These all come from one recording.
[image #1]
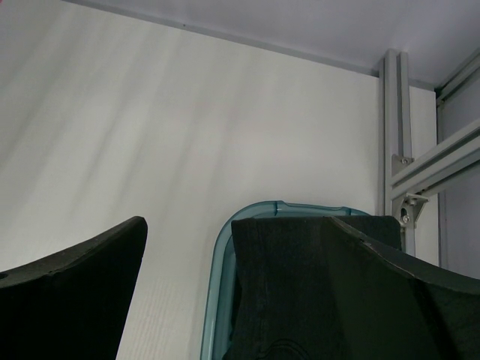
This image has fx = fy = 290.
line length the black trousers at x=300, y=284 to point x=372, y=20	0.486 m
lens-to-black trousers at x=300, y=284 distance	0.330 m
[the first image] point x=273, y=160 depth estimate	0.506 m
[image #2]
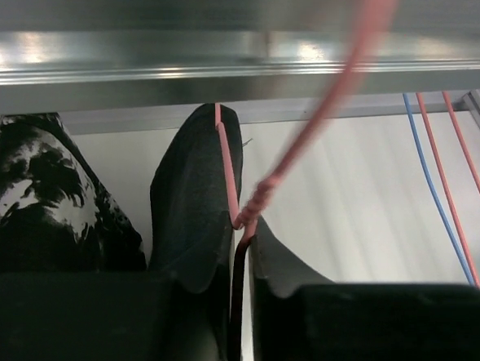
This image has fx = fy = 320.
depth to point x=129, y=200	0.523 m
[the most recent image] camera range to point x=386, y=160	0.658 m
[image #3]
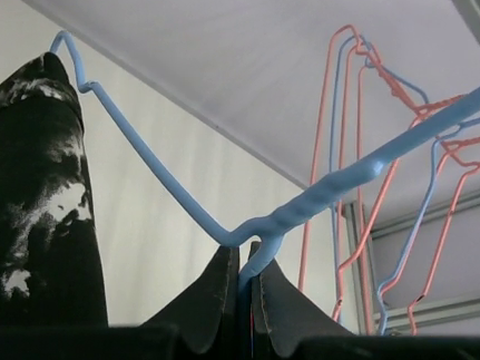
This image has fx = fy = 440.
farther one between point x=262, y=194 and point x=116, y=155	point x=262, y=194
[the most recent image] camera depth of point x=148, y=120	0.712 m
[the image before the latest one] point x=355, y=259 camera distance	0.560 m
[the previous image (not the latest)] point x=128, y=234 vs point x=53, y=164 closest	point x=53, y=164
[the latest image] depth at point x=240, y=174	0.835 m
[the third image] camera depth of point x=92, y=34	0.692 m
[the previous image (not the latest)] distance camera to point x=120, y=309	0.032 m
